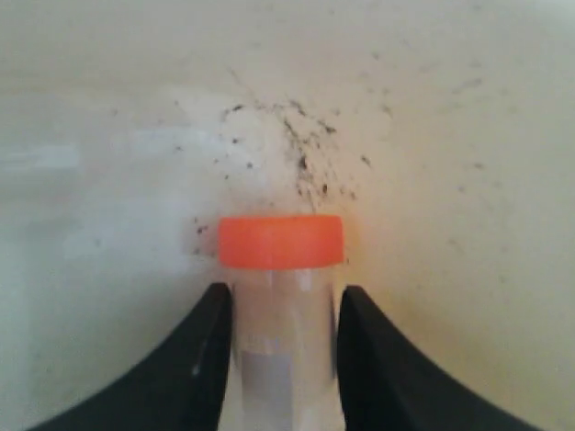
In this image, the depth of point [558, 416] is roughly 9.0cm.
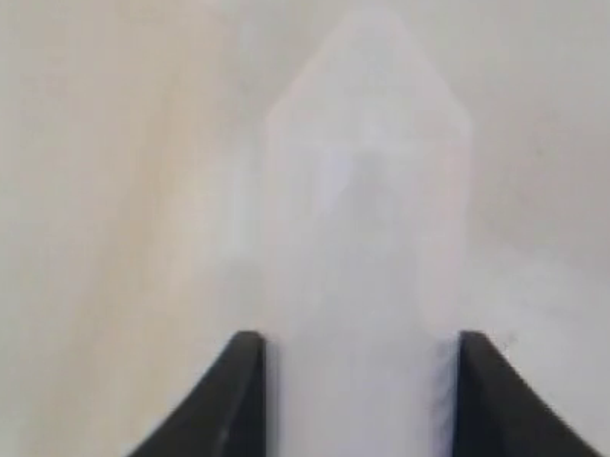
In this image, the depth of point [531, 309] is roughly 16.0cm.
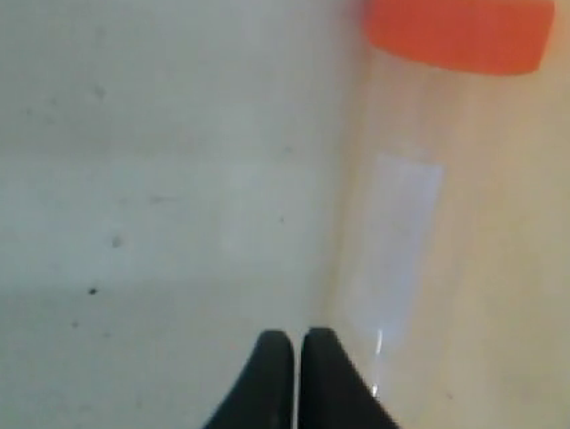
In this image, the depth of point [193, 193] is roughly 13.9cm.
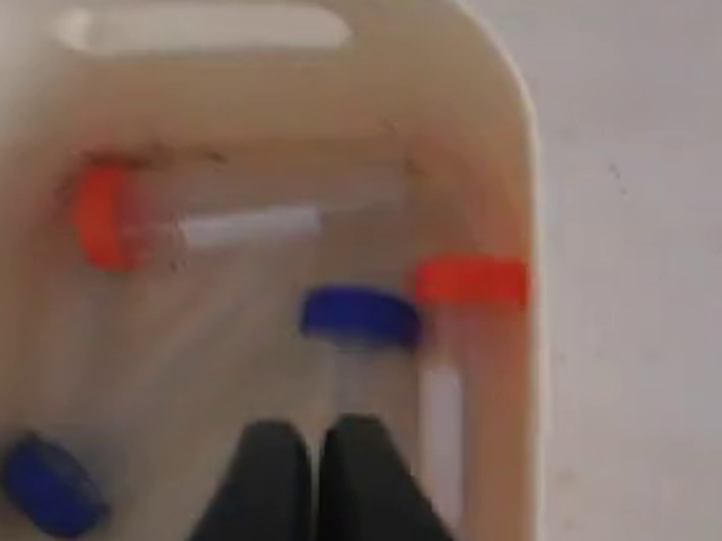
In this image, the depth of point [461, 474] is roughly 38.4cm.
